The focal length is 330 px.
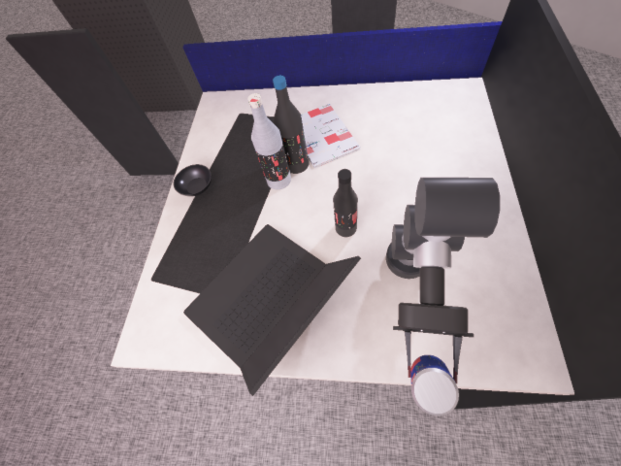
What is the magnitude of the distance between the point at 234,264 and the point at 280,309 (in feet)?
0.597

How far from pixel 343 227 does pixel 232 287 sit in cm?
32.7

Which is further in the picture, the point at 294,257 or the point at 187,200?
the point at 187,200

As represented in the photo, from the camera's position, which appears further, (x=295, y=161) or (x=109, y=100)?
(x=109, y=100)

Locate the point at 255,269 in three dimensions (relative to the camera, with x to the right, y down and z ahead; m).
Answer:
(-0.144, 0.096, 0.859)

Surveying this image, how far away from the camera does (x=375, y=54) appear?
1115mm

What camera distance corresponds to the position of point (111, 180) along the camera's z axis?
7.655 ft

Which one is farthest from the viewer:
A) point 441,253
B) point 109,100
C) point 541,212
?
point 109,100

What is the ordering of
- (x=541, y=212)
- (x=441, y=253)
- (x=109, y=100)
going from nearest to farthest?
1. (x=441, y=253)
2. (x=541, y=212)
3. (x=109, y=100)

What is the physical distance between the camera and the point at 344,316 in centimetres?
78.5

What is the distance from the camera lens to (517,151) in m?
0.892

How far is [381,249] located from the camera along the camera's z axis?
861mm

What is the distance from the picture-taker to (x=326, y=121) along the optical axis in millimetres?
1100

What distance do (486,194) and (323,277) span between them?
42.6cm

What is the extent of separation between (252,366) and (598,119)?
0.808m

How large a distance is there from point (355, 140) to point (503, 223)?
49.0cm

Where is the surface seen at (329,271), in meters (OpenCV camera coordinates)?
(0.044, 0.089, 0.754)

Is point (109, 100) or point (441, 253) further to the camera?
point (109, 100)

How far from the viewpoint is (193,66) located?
1.198 meters

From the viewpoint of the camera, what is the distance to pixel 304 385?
1541 millimetres

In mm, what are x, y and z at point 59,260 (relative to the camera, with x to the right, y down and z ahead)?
(-1568, 173, 2041)

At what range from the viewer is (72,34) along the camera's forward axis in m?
1.447

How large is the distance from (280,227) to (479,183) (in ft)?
1.951
